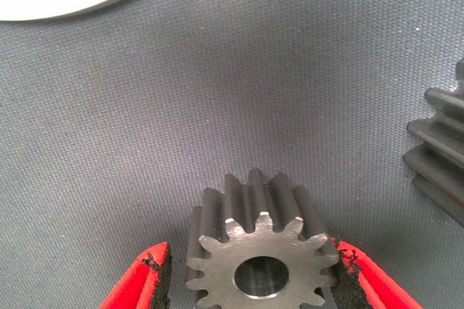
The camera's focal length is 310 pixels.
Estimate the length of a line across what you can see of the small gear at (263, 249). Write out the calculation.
Physical span ≈ 3.9 cm
Edge pixels: (189, 240), (337, 259)
Span in the image = √((337 - 189)² + (259 - 240)²) = 149 px
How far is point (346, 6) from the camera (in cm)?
7.5
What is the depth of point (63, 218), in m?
0.105
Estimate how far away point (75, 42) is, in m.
0.080
